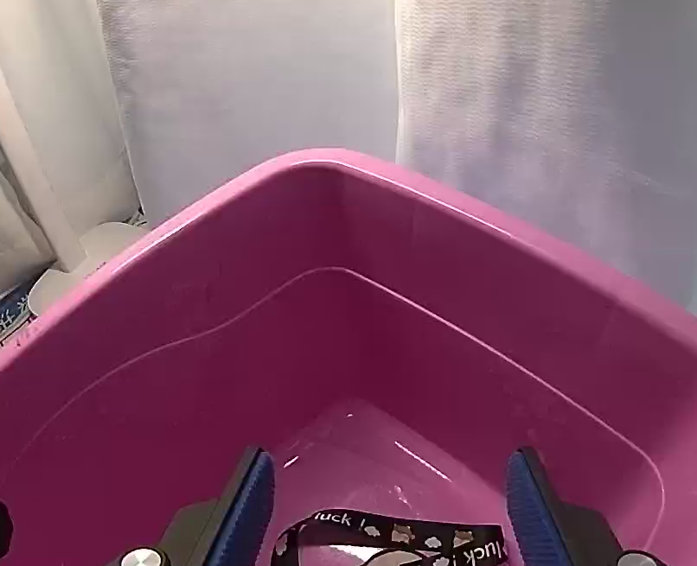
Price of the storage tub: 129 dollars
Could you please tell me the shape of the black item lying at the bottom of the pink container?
A long, thin, curving strip.
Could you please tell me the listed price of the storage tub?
The storage tub is listed at 129 dollars.
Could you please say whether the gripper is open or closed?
It is open.
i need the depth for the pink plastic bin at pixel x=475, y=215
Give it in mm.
Around 211 mm.
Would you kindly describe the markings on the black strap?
It has pale lettering that includes "luck", along with small white cloud-like shapes and brown designs.
